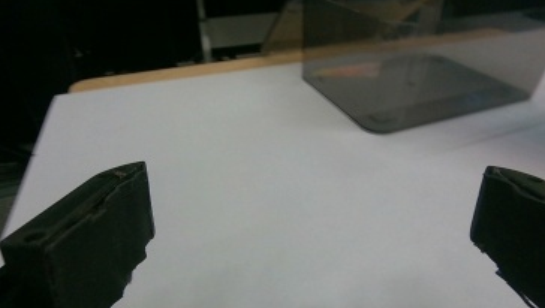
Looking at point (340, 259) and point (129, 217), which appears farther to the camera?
point (340, 259)

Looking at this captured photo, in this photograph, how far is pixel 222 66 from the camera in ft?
1.62

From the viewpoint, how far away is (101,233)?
0.07 metres

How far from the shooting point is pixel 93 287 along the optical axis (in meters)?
0.06

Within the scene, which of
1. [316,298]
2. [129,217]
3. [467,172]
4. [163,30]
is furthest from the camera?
[163,30]

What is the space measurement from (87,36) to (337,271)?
1865 mm

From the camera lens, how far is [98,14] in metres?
1.57

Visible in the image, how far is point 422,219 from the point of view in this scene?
8.43 inches

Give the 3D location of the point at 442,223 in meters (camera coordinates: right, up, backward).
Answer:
(0.113, -0.046, -0.210)

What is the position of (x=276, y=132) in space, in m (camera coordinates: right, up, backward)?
(0.004, 0.020, -0.308)

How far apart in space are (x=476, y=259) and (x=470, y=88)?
18.7 cm

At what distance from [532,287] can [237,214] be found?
0.18 meters

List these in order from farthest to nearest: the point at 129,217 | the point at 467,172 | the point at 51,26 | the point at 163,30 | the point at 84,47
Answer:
the point at 84,47, the point at 163,30, the point at 51,26, the point at 467,172, the point at 129,217

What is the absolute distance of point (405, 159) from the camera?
26.9 cm

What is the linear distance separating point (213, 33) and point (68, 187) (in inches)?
62.84

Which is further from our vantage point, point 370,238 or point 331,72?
point 331,72

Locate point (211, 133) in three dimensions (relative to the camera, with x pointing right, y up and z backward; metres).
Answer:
(-0.057, 0.019, -0.308)

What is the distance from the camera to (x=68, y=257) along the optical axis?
0.193 ft

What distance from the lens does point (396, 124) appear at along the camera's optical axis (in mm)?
296

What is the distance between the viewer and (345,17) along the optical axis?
295 millimetres

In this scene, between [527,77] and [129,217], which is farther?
[527,77]

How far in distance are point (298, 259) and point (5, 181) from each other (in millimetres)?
1503

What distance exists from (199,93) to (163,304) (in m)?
0.26
